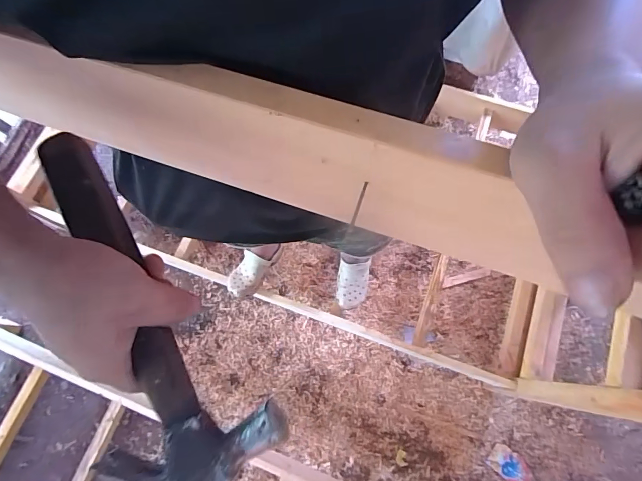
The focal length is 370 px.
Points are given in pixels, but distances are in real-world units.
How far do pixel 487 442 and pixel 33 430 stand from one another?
173.7cm

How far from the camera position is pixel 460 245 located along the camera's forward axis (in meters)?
0.33

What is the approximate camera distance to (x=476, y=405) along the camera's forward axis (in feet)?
4.63

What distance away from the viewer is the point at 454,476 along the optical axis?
1.34 meters

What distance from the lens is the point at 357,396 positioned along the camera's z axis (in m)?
1.42

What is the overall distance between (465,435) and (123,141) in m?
1.50

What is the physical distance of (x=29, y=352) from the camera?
1257 millimetres

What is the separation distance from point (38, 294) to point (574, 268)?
279 mm

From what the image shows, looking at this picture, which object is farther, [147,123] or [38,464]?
[38,464]

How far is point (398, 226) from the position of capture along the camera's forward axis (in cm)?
33.3

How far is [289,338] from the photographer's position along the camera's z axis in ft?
4.88

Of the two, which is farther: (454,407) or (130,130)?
(454,407)

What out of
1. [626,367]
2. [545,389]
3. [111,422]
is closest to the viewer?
[626,367]

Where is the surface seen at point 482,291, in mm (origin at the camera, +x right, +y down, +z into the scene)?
(657, 209, 1535)

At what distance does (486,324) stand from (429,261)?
32.7 centimetres

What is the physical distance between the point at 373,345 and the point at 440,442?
41.1 centimetres

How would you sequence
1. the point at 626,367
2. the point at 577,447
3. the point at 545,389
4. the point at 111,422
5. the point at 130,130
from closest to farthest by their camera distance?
the point at 130,130
the point at 626,367
the point at 545,389
the point at 111,422
the point at 577,447

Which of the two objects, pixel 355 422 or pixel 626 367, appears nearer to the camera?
pixel 626 367

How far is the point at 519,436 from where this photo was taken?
138.5cm

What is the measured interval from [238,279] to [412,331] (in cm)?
71.1

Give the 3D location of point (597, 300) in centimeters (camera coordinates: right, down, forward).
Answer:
(10.3, 2.2, 14.2)

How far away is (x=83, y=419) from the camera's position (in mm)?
1457

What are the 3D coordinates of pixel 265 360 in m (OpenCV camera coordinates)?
(-0.221, 0.476, 1.468)
